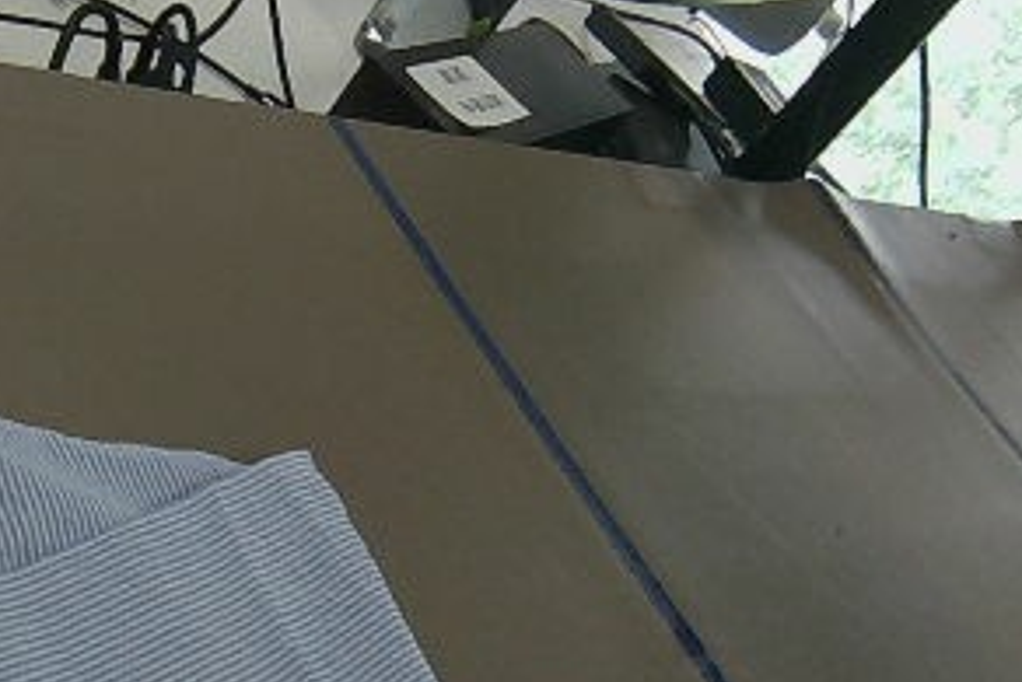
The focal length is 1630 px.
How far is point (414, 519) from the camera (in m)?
0.525
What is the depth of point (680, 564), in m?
0.600
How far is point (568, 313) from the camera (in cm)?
68.6
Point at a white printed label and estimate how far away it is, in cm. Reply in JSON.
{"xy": [474, 99], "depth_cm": 87.1}
